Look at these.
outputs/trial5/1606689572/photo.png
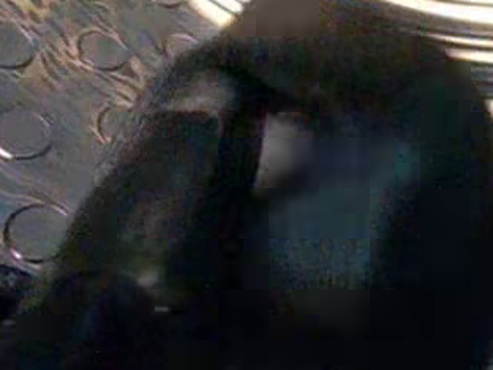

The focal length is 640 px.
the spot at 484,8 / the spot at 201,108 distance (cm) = 32.0
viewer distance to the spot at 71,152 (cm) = 23.8
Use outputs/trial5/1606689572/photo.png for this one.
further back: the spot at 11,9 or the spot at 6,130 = spot at 11,9
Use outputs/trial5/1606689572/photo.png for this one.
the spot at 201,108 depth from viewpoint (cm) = 7.3
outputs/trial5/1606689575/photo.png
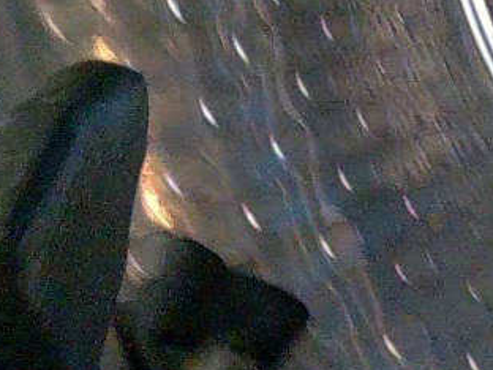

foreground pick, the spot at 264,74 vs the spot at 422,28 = spot at 264,74
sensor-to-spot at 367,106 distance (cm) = 43.4
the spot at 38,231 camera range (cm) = 6.5
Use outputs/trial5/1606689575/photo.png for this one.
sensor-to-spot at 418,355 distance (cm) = 36.6
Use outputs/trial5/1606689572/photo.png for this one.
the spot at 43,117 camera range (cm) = 24.5
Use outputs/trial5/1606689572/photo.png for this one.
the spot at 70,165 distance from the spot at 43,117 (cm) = 2.6
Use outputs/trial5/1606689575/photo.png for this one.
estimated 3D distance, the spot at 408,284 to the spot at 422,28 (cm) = 19.1
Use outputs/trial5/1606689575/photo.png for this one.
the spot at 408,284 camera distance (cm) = 39.1
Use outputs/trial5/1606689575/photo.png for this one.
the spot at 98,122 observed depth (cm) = 7.9
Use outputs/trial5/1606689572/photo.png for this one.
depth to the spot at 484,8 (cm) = 34.4
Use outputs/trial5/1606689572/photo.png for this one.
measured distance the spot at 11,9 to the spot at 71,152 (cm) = 8.8
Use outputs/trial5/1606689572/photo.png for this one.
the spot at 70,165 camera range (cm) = 23.2
